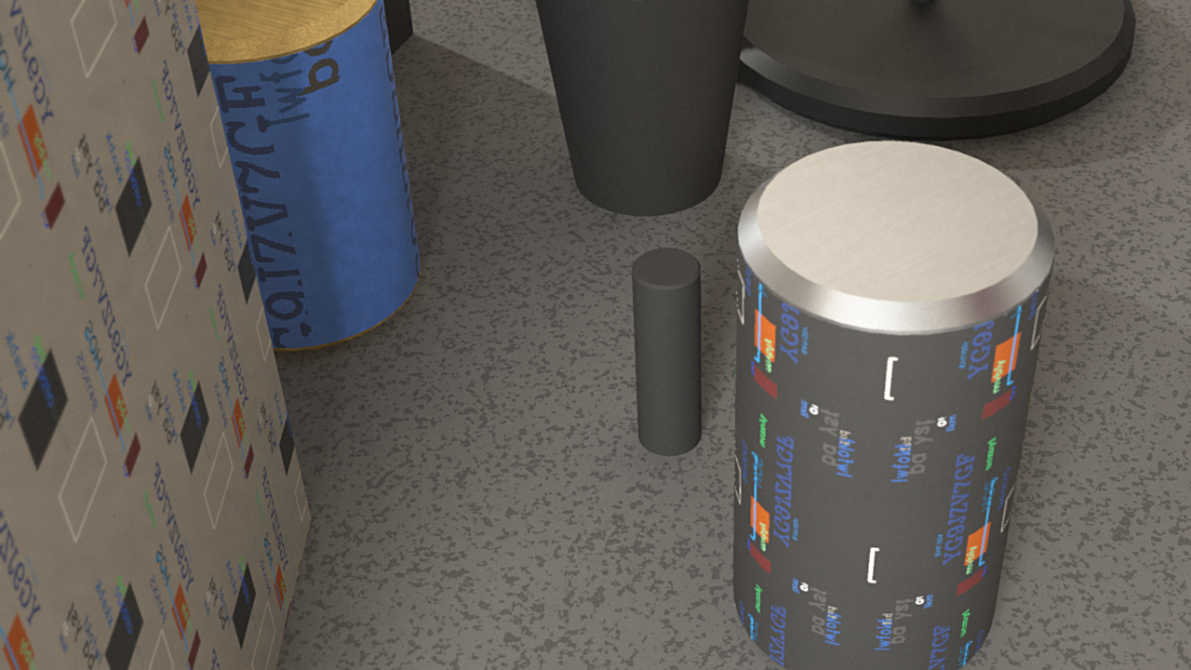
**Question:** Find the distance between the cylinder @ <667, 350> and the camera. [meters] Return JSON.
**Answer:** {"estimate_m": 0.436}

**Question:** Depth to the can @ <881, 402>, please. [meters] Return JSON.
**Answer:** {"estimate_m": 0.330}

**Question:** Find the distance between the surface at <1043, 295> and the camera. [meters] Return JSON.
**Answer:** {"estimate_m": 0.332}

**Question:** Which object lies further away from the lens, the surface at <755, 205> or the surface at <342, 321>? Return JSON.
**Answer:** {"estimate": "surface at <342, 321>"}

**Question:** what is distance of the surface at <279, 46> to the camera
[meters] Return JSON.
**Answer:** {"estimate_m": 0.438}

